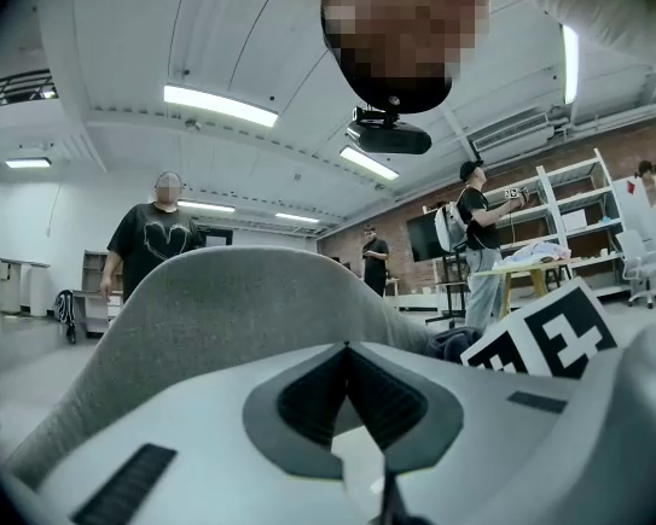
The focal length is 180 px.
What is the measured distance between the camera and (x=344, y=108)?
6.300 feet

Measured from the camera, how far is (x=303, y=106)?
1.89 metres

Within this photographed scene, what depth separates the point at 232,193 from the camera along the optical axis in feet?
13.11

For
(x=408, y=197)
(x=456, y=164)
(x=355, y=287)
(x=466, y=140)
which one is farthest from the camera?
(x=408, y=197)

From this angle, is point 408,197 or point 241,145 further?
point 408,197

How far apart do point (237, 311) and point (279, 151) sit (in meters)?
3.06

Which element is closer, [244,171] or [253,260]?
[253,260]

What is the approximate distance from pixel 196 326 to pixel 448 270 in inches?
133.11

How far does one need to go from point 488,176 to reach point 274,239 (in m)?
5.85

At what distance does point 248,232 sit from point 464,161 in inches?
242.50

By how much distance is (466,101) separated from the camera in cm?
153.2

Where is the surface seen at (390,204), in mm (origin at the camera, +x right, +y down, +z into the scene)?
(1665, -1545, 4512)

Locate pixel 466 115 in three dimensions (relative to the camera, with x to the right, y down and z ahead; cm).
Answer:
(202.4, -217.3, 175.5)

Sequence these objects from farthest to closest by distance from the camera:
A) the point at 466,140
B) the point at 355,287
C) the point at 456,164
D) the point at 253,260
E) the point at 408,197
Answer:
the point at 408,197
the point at 456,164
the point at 466,140
the point at 355,287
the point at 253,260

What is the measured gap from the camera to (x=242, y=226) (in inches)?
204.76

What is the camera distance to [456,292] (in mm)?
3048

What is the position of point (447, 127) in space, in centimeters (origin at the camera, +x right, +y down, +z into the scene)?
(185.9, -212.9, 207.7)

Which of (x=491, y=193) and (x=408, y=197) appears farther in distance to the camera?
(x=408, y=197)

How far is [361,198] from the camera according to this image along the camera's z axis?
186.72 inches

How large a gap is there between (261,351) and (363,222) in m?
5.59

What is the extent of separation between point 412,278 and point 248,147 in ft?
14.32

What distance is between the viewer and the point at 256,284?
220 mm

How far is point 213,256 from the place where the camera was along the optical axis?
20.1 centimetres
